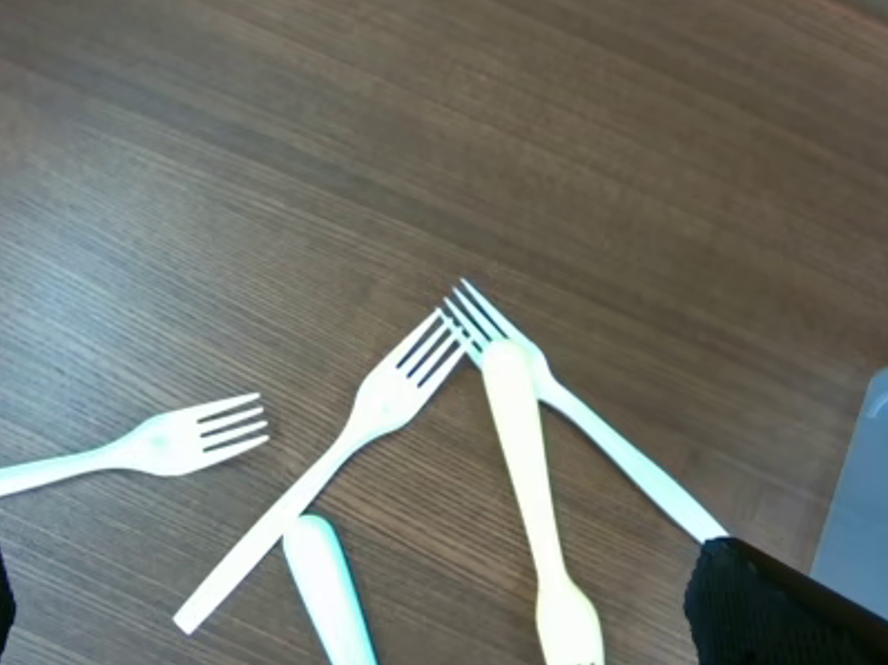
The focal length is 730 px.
jaw tip to the angled fork at pixel [179, 445] distance (m): 0.23
the long fork at pixel [407, 378] sideways distance from gripper (m): right 0.02
end effector to the long fork at pixel [407, 378] axial (m): 0.21
